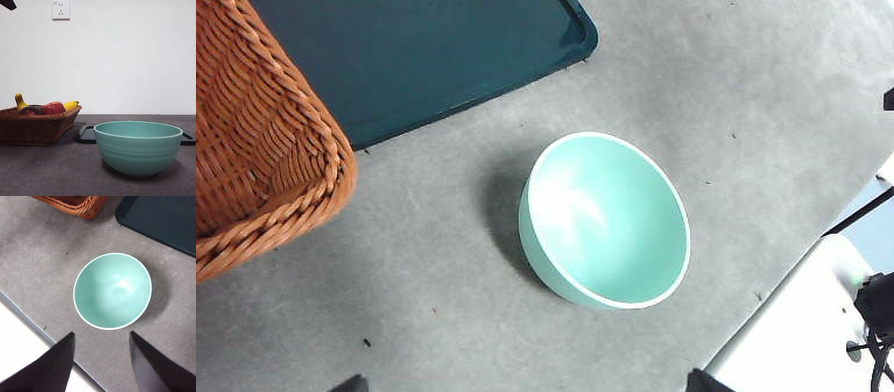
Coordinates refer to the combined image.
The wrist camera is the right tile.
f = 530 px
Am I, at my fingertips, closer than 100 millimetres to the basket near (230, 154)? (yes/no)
no

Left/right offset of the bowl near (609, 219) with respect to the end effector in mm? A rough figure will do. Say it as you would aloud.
right fifty-eight millimetres

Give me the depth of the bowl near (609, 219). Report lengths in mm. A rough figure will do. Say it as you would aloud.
three hundred ninety-six millimetres

